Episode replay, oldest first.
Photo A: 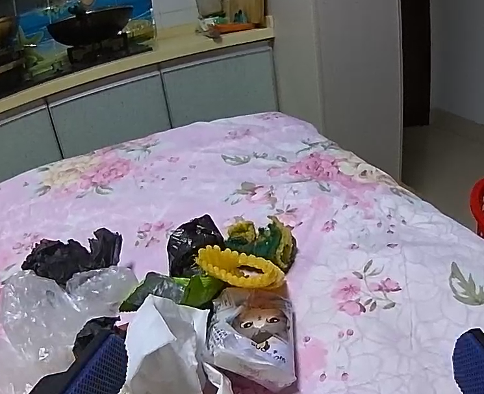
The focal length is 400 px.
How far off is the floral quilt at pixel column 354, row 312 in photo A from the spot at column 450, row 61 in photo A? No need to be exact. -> approximately 246 centimeters
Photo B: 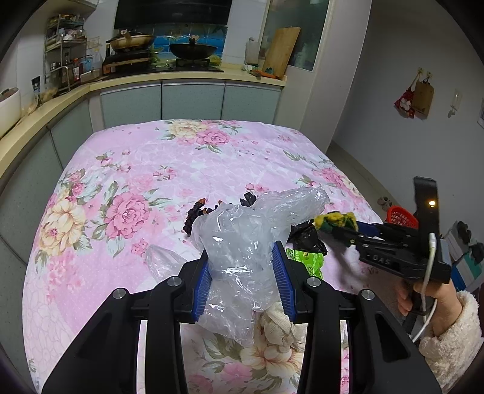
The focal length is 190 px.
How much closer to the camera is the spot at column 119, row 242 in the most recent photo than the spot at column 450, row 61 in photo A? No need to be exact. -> 198 centimeters
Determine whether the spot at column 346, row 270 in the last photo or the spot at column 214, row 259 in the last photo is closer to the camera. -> the spot at column 214, row 259 in the last photo
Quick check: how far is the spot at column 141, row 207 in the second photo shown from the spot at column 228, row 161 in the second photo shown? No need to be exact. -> approximately 19 centimeters
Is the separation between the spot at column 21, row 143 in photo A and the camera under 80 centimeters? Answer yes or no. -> no
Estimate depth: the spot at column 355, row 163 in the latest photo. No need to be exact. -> approximately 206 centimeters
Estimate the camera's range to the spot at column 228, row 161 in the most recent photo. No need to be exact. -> approximately 36 centimeters
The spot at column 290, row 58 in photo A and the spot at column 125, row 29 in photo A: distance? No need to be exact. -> approximately 79 centimeters
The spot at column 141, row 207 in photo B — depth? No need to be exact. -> approximately 25 centimeters
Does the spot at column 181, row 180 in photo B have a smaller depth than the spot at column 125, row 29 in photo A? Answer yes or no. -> yes
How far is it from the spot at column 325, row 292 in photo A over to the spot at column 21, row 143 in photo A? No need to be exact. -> approximately 113 centimeters
